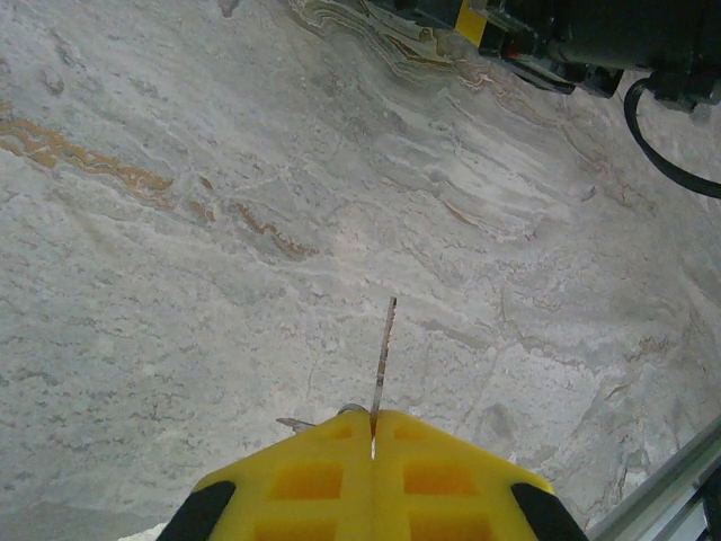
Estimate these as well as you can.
Of point (340, 256) and point (106, 481), which is a longer way from the camera? Answer: I'd go with point (340, 256).
Would point (429, 413) be more than 8.3 cm from the camera in this shot? Answer: yes
Tell me how far into the scene point (534, 444) sits, measured from the camera. Answer: It's 22.8 cm away.
How far from the camera would you say point (527, 108) is? Answer: Roughly 26.5 cm.
Which one is more distant from the lens: point (653, 182) or point (417, 324)? Answer: Probably point (653, 182).
How far off is point (417, 324) from point (106, 481)? Answer: Roughly 12.2 cm in a straight line.
